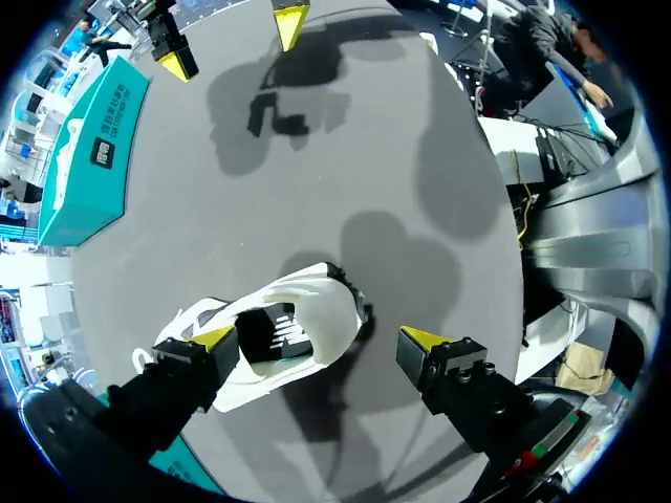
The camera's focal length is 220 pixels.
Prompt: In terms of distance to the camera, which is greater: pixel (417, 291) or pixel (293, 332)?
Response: pixel (417, 291)

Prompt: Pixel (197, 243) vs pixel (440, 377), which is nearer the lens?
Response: pixel (440, 377)

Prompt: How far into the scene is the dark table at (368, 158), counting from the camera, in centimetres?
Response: 24.5

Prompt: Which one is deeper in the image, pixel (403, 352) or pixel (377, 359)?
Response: pixel (377, 359)

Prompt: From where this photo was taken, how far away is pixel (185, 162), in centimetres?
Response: 26.2

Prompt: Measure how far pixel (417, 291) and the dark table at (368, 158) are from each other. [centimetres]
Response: 16.5

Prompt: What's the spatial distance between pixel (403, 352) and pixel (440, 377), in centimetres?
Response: 3.2

